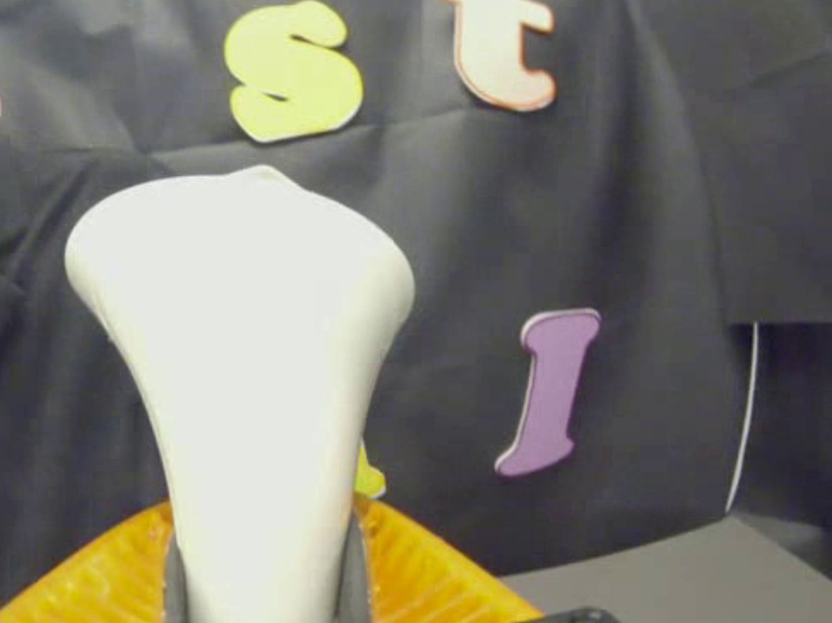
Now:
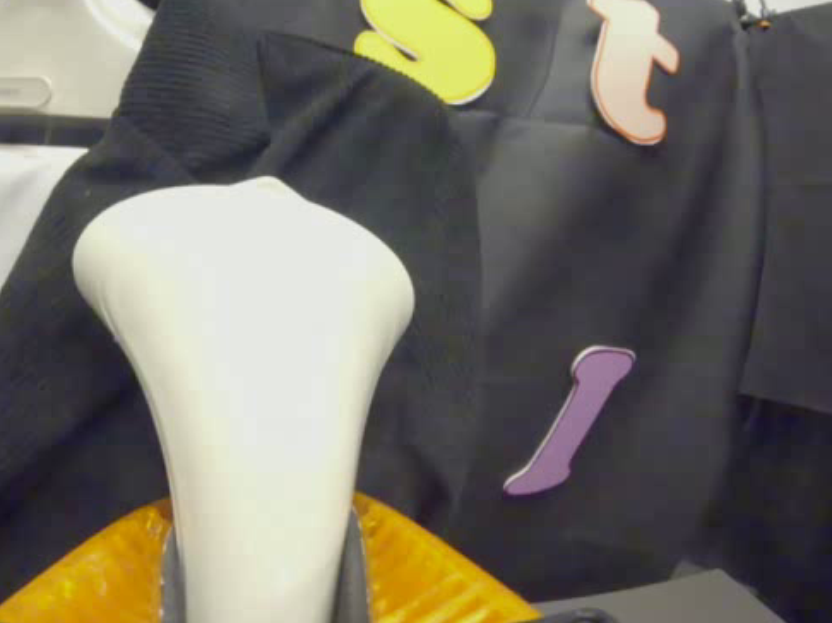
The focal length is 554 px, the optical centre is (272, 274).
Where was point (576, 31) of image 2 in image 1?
[436, 23]
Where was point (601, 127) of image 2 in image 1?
[480, 106]
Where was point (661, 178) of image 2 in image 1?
[570, 134]
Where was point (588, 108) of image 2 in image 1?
[461, 93]
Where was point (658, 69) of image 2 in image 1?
[529, 32]
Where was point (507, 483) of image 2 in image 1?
[497, 465]
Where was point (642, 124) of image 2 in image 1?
[525, 89]
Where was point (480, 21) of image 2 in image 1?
[337, 45]
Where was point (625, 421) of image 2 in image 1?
[616, 380]
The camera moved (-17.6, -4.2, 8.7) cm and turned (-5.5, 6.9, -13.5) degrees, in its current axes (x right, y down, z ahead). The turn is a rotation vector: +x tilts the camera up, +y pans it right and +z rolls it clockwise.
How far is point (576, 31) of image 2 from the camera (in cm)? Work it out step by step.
In image 1: (436, 23)
Lens distortion: too large to triangulate
Estimated depth ≈ 63.6 cm
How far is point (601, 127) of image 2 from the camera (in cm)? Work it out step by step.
In image 1: (480, 106)
Lens distortion: too large to triangulate
Estimated depth ≈ 64.7 cm
